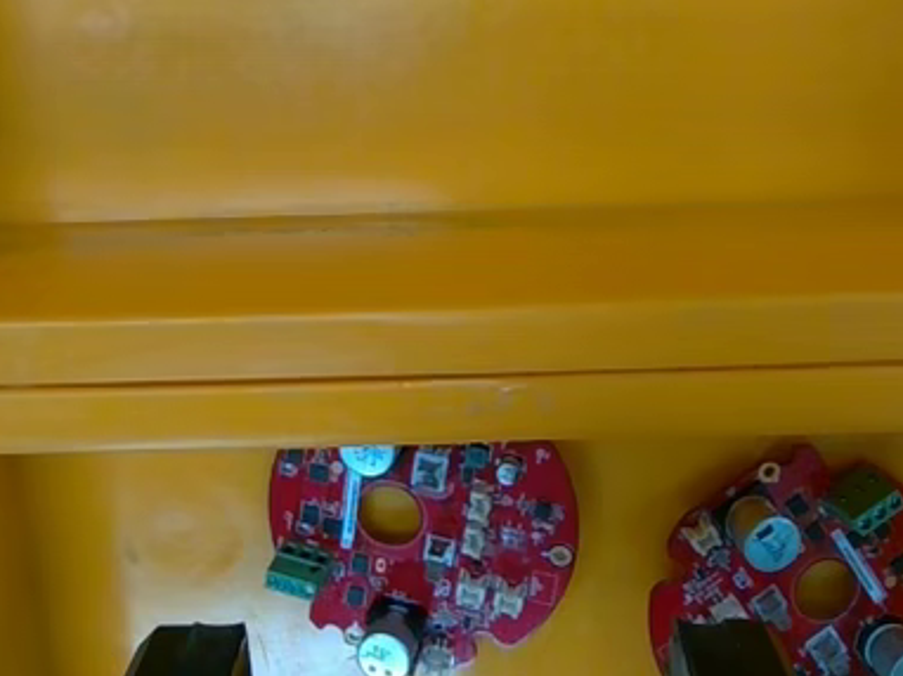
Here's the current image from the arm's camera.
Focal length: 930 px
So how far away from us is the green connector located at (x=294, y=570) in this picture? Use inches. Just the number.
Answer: 10.4
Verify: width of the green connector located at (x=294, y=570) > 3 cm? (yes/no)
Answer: no
